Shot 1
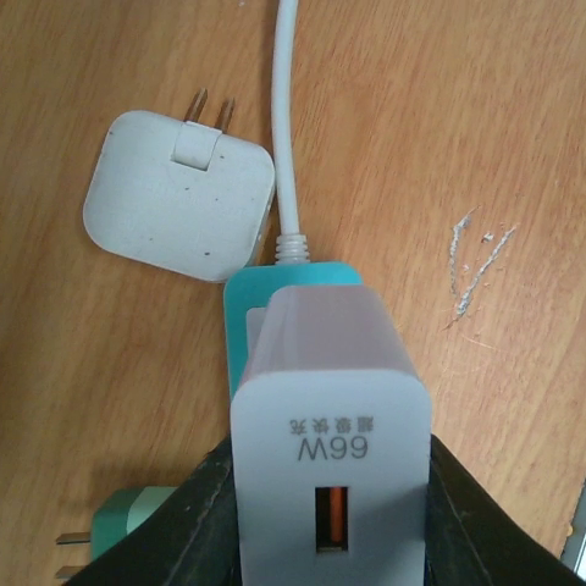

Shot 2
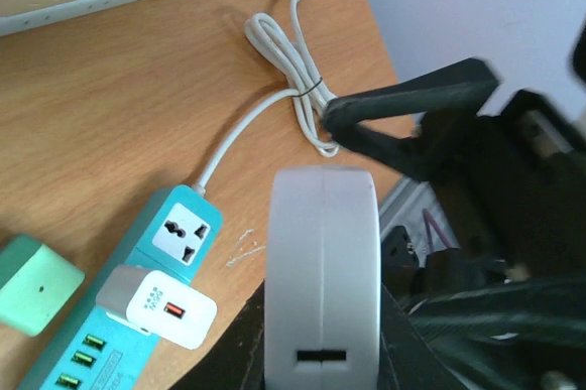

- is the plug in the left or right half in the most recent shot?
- Left.
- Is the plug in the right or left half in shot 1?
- Left.
